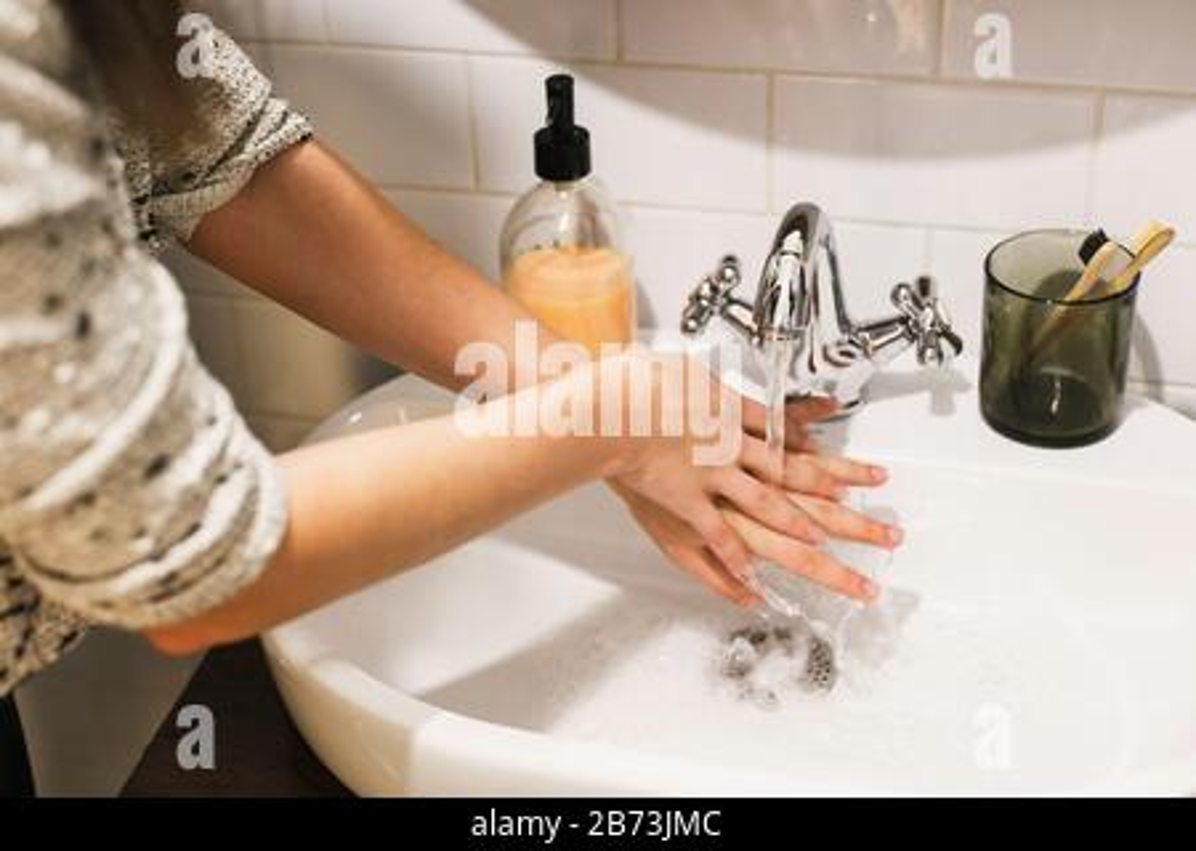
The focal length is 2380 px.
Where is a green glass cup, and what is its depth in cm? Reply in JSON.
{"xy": [1053, 341], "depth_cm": 125.3}
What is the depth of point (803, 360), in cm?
126.2
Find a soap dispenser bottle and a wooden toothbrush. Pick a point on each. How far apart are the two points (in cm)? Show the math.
Soap dispenser bottle: pixel (570, 238), depth ~ 130.1 cm
Wooden toothbrush: pixel (1096, 275), depth ~ 121.6 cm
Difference in the image plane ~ 27.1 cm
Depth difference = 130.1 - 121.6 = 8.5 cm
Straight-line distance = sqrt(difference in the image plane**2 + depth difference**2) = sqrt(27.1**2 + 8.5**2) = 28.4 cm
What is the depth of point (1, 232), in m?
0.88
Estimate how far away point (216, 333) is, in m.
1.45
